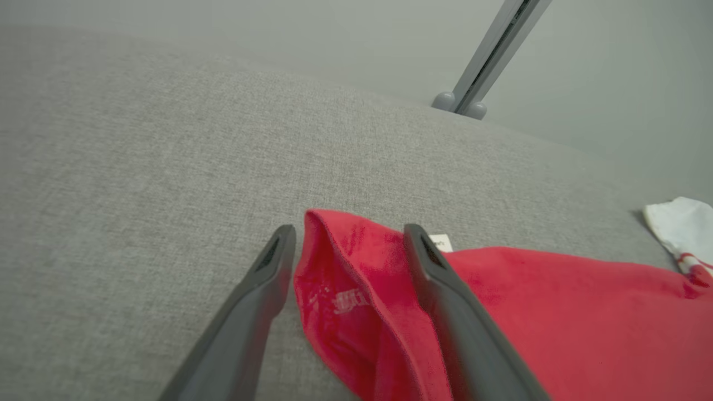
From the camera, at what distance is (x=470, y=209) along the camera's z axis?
0.17 m

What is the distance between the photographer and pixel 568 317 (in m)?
0.13

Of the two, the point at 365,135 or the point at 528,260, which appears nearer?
the point at 528,260

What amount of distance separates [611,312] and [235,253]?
18.8 cm

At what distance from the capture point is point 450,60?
1.684ft

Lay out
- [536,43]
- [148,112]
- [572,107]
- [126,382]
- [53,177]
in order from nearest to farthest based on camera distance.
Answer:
[126,382] < [53,177] < [148,112] < [536,43] < [572,107]

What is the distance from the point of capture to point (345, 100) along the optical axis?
22.2 centimetres

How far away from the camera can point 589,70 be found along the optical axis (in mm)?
502

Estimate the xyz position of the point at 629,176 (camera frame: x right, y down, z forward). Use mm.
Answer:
(288, -39, 278)

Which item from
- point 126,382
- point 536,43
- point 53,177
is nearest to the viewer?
point 126,382

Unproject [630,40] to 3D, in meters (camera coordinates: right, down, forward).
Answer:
(0.484, -0.306, 0.453)

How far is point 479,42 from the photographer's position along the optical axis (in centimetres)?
48.5

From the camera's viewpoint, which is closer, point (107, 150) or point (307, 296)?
point (307, 296)

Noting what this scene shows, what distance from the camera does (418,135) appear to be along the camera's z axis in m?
0.21

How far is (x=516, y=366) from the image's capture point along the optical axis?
0.06m

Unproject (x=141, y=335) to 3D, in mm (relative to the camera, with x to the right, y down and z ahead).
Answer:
(-74, 42, 90)

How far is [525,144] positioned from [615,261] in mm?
129

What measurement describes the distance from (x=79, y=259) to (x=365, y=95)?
0.22 m

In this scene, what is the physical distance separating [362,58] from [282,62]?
0.16 meters

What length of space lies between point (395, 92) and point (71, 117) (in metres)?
0.53

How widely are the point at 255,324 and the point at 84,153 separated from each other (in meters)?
0.14

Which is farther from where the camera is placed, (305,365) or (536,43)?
(536,43)

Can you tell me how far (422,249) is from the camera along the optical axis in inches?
3.54
